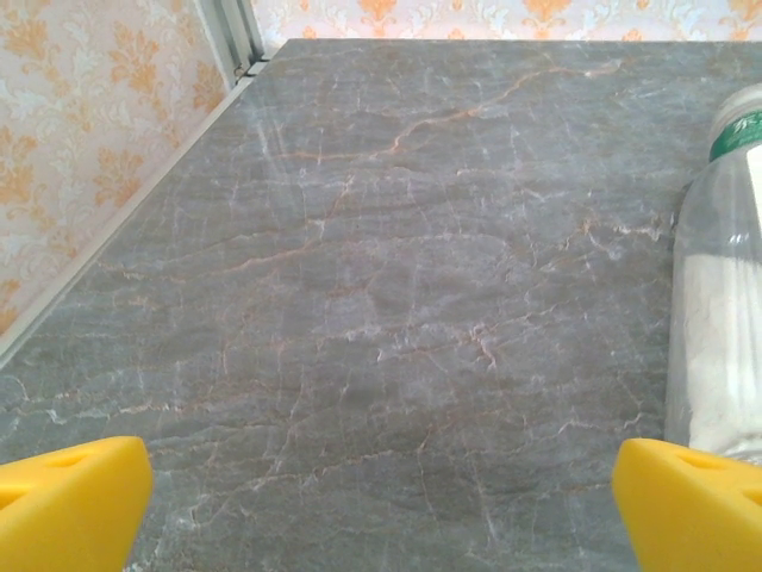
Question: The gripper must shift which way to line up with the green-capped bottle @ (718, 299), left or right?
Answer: Right.

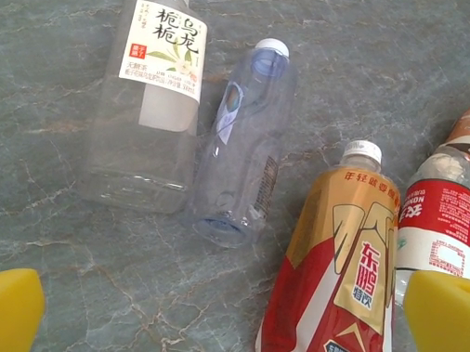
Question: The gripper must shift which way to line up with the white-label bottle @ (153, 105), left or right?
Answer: Left.

